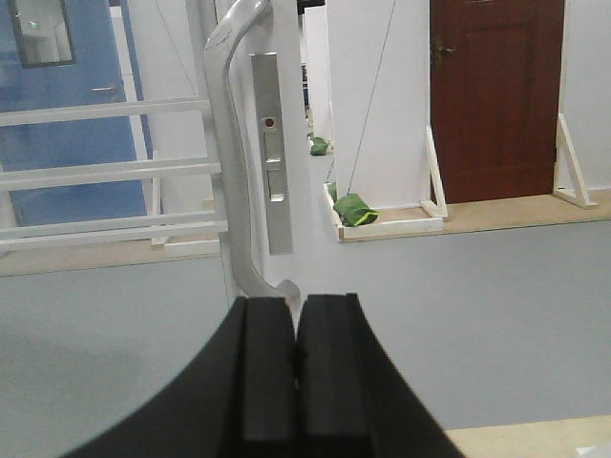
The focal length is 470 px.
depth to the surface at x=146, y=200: 20.6 inches
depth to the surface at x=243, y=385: 3.4 inches
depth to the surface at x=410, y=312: 75.9 inches
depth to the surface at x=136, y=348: 76.6 inches
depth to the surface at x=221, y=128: 17.6 inches
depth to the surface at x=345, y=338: 3.8 inches
